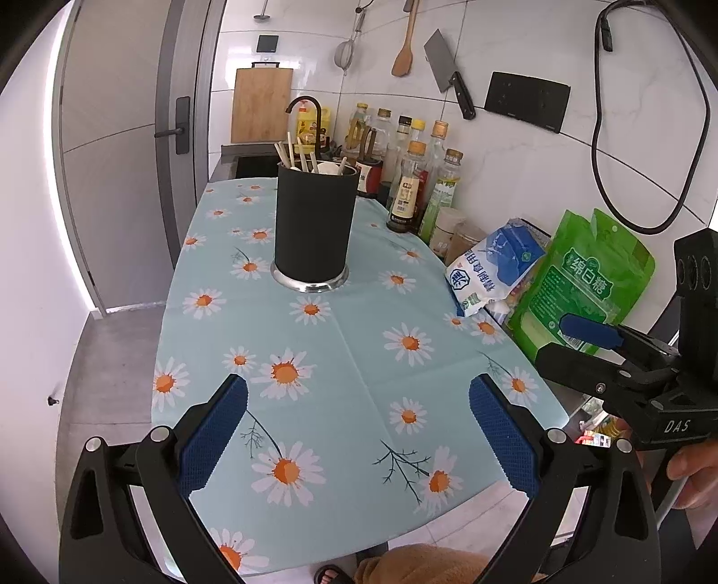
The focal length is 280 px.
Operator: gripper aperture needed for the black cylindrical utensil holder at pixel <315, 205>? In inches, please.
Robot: 3.9
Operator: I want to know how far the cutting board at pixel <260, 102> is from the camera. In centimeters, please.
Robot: 93.1
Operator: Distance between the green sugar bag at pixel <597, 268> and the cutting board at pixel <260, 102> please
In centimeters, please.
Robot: 130.1
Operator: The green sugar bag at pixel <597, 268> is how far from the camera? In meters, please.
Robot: 0.261
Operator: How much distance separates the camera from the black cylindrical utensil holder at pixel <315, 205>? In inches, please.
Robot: 12.4
